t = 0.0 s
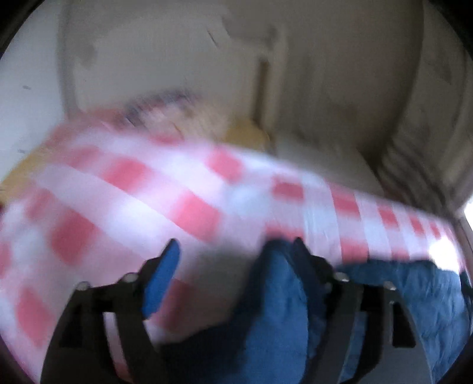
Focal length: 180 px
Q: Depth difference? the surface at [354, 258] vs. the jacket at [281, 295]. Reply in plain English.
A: About 0.087 meters further away.
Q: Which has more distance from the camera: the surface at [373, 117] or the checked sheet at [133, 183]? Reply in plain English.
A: The surface at [373, 117], I'd say.
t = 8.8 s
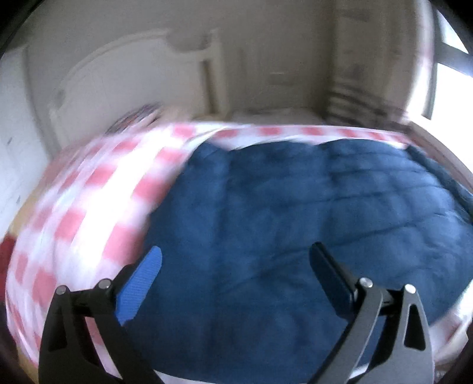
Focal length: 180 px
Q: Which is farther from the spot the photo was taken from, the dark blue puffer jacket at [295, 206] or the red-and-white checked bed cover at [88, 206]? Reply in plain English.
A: It's the red-and-white checked bed cover.
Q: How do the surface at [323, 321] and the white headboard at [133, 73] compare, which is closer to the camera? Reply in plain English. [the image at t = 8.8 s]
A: Pretty sure it's the surface at [323, 321].
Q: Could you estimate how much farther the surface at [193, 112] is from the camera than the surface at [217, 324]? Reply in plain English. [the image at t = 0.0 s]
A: The surface at [193, 112] is farther by 0.610 meters.
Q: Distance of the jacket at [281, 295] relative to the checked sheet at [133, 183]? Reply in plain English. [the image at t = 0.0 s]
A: Somewhere around 0.227 meters.
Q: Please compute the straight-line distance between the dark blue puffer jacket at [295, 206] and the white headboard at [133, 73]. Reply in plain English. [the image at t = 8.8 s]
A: approx 1.245 meters
